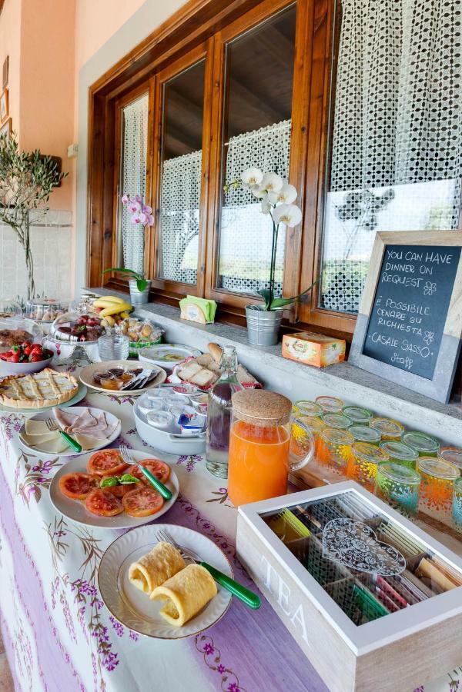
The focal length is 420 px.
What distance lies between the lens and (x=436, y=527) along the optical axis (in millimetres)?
663

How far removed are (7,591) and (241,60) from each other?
1818 mm

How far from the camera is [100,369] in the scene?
4.46 ft

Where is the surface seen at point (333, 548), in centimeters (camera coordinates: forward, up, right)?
(52, -25, 13)

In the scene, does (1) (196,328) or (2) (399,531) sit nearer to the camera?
(2) (399,531)

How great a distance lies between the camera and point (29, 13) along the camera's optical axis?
254 cm

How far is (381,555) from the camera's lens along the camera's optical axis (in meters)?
0.51

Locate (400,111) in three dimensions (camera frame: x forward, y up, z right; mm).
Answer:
(1014, 566, 410)

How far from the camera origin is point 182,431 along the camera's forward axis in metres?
0.91

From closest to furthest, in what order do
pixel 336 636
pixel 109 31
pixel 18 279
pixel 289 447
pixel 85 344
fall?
1. pixel 336 636
2. pixel 289 447
3. pixel 85 344
4. pixel 109 31
5. pixel 18 279

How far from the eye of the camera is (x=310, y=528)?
21.7 inches

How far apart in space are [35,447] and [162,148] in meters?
1.65

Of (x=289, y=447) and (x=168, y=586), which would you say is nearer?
(x=168, y=586)

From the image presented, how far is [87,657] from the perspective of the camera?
0.50 meters

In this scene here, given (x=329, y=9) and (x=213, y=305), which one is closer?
(x=329, y=9)

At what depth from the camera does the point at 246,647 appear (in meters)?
0.48

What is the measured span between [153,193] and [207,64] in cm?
62

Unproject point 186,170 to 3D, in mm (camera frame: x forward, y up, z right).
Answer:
(1853, 776, -195)

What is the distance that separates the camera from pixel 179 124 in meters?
1.92

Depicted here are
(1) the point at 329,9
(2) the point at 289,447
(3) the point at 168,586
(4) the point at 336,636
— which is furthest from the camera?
(1) the point at 329,9

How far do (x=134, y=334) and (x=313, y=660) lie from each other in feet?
4.55

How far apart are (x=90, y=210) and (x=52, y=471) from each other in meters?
2.12

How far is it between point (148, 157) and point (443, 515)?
2024mm
